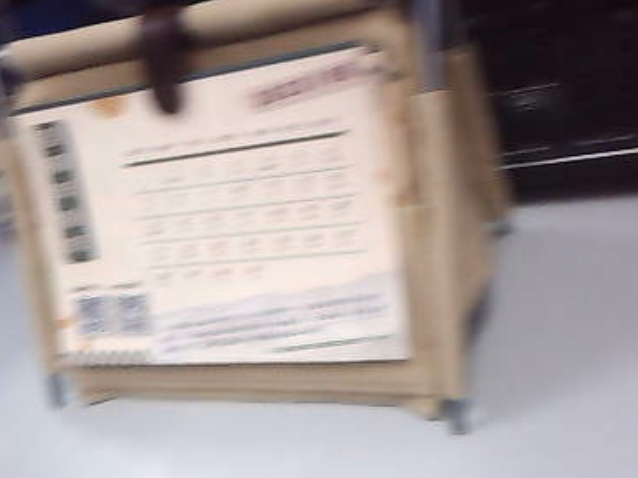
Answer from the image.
[request] what's the real distance the point at 619,207 to the point at 331,447
(in mm) Format: JSON
[reply] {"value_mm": 184}
[request] How far off is the point at 331,447 from whoever took this picture? (in mm) Format: JSON
[reply] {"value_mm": 298}
[request] Along the viewing direction, how far away is the point at 348,416? (in mm) Format: JSON
[reply] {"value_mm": 310}
[request] Tell me: the point at 56,331 or the point at 633,428, which is nearer the camera? Format: JSON
[reply] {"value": "point at 633,428"}
